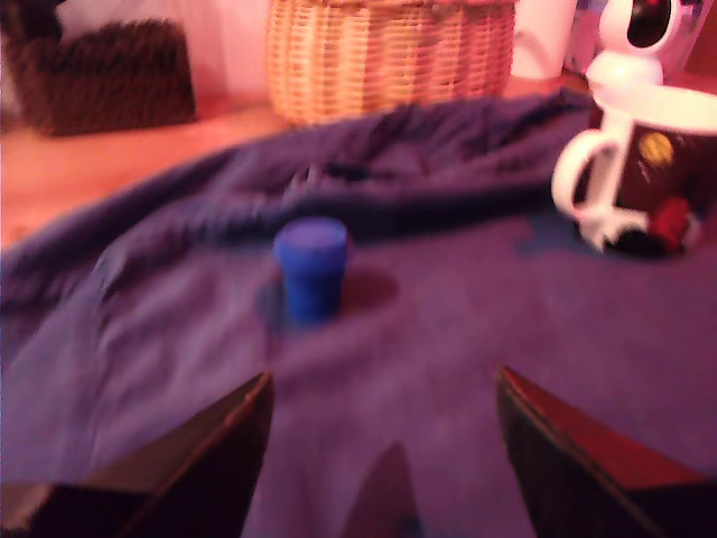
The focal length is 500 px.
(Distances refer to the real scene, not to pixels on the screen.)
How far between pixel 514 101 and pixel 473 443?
1.090ft

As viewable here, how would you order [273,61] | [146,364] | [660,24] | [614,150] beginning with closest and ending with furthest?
1. [146,364]
2. [614,150]
3. [273,61]
4. [660,24]

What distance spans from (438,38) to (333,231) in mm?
234

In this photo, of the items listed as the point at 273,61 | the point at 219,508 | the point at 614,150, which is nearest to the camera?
the point at 219,508

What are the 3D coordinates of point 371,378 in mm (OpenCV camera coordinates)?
(4, 43, 207)

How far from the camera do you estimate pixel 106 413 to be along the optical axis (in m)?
0.18

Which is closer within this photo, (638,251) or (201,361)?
(201,361)

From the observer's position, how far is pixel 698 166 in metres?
0.26

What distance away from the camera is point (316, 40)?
0.39 metres

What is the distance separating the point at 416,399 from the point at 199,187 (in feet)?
0.59

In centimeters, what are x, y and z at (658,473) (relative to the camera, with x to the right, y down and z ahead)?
(4.5, 3.0, 7.6)

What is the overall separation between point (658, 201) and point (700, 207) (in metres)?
0.03

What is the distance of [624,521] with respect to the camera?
7.2cm

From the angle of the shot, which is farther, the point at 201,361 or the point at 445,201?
the point at 445,201

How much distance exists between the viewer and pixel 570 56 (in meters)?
0.66

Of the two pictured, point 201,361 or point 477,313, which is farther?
point 477,313

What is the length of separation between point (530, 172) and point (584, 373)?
163mm

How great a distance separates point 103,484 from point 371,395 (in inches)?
5.15

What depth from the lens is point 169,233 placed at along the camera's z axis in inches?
10.33

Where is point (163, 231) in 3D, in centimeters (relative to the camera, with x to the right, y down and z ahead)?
(-10.2, -2.2, 26.1)

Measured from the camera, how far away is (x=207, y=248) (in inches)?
10.70

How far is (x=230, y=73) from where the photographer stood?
55.6 centimetres

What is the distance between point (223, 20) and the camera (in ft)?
1.73
